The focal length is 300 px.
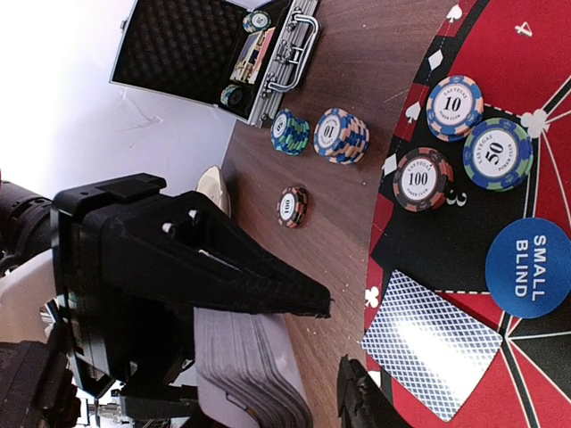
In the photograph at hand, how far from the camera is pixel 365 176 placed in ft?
0.755

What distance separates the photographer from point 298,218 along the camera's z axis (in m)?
0.291

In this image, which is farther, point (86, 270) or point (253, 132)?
point (253, 132)

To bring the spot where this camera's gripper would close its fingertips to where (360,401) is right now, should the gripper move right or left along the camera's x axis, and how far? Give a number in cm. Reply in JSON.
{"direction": "right", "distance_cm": 1.7}

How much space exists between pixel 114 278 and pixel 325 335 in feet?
0.644

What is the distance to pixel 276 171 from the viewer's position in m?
0.356

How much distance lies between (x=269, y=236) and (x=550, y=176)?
0.931 feet

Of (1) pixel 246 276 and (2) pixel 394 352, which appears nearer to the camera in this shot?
(1) pixel 246 276

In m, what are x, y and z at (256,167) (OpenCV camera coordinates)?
(-0.046, -0.060, 0.409)

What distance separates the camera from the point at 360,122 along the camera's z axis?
23.0 centimetres

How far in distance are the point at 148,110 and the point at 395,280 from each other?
0.522m

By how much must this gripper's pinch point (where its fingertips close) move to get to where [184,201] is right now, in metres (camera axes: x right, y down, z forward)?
(-0.045, -0.059, 0.027)

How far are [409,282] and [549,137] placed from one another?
0.118m

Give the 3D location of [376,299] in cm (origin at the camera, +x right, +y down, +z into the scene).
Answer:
(6.0, 6.1, 19.8)

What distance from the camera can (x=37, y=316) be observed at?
0.078 metres

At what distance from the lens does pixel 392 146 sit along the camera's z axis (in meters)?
0.206

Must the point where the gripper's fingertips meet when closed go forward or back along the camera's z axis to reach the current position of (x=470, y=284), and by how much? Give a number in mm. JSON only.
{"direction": "forward", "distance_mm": 49}

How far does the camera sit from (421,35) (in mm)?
191

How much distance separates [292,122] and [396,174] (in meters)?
0.146

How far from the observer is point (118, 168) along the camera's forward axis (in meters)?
0.528

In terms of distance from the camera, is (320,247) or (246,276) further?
(320,247)

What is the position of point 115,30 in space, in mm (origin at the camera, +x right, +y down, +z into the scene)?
(-309, -320, 409)

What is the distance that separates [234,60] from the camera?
0.490m

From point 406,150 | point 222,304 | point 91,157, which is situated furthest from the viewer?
point 91,157

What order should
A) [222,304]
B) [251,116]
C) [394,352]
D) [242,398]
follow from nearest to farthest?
[242,398] → [222,304] → [394,352] → [251,116]

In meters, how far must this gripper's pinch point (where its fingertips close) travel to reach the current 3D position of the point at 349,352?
0.139

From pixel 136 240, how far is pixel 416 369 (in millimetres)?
168
